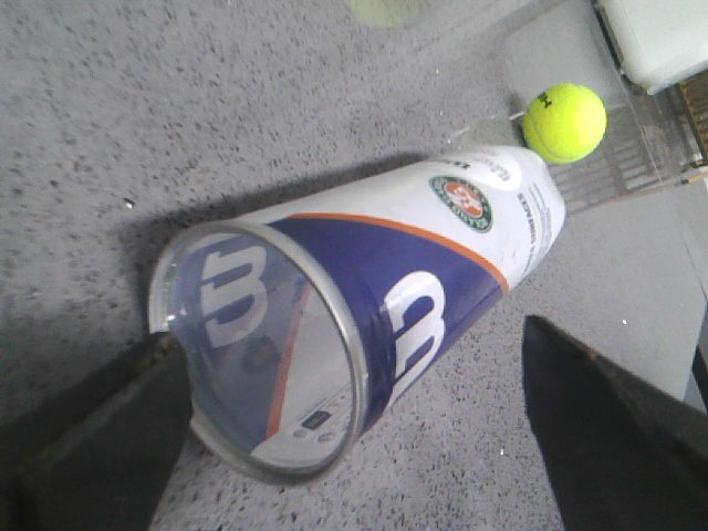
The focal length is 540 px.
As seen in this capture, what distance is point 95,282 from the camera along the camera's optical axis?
0.162 meters

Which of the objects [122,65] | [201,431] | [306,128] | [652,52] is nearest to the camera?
[201,431]

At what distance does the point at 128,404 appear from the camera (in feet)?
0.269

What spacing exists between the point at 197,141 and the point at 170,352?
126 mm

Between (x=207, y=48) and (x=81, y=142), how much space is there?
76 millimetres

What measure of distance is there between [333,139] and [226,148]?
0.068m

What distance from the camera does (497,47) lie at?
49.1cm

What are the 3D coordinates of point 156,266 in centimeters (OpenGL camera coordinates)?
(-6.1, -0.8, -16.8)

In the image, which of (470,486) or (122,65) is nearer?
(122,65)

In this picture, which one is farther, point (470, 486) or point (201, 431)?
point (470, 486)

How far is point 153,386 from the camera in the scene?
0.089m

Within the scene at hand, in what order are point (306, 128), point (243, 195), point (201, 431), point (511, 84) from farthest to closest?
1. point (511, 84)
2. point (306, 128)
3. point (243, 195)
4. point (201, 431)

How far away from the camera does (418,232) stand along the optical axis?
16.7 cm

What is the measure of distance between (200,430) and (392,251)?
81 millimetres

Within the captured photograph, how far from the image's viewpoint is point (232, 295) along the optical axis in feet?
0.616

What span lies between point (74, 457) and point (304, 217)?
0.292 ft

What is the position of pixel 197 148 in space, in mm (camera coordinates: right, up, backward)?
(-59, 35, -205)

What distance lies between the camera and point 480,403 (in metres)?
0.298

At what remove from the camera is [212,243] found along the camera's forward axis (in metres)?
0.180

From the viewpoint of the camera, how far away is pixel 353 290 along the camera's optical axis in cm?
13.3

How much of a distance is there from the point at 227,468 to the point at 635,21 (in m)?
0.964

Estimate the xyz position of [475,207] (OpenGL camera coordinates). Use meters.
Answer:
(0.044, 0.012, -0.201)

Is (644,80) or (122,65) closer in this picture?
(122,65)
